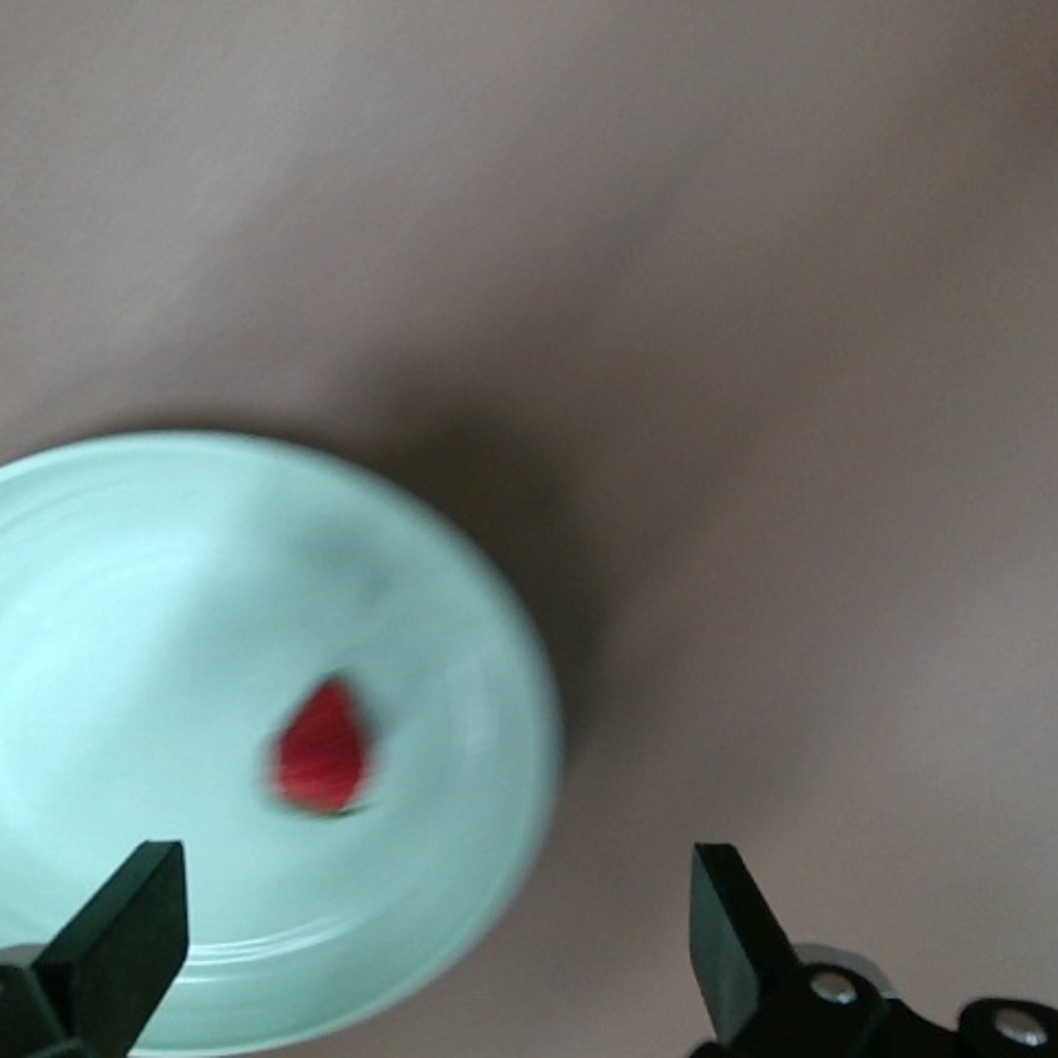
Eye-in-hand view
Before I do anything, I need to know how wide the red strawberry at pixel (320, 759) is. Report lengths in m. 0.026m
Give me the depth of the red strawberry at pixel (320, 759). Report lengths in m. 0.240m
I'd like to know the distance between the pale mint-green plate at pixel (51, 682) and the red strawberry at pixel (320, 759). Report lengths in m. 0.079m
